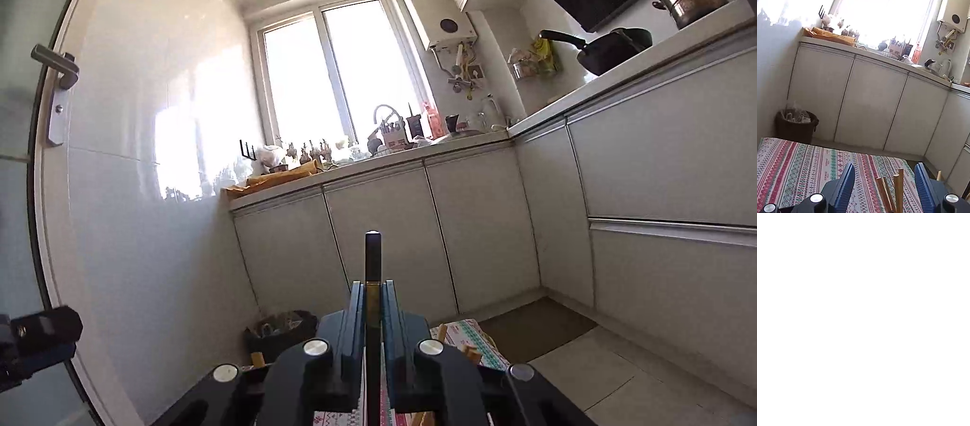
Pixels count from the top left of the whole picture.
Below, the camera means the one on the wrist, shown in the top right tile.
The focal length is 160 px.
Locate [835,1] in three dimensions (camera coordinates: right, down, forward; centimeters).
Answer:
(-33.8, -115.4, 152.0)

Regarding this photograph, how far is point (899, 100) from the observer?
3.920 ft

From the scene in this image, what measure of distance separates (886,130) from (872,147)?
17.9 cm

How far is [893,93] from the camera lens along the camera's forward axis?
1.175 meters

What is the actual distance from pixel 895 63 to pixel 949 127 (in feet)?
2.086

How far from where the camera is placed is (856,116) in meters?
1.181

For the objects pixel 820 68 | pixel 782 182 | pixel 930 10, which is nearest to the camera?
pixel 782 182

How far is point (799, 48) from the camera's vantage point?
100.4 cm

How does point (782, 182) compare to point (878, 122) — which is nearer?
point (782, 182)

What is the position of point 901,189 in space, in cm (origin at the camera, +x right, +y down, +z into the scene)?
(5.1, 11.5, 20.1)

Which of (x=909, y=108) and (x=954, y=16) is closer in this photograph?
(x=909, y=108)

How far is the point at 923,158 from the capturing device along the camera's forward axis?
4.462 feet

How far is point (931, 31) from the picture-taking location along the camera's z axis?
63.03 inches

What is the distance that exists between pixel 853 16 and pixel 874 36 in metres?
0.343

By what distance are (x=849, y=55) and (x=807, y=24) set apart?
0.400 m

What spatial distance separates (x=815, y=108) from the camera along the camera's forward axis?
1.125 m

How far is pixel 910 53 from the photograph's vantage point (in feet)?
5.452
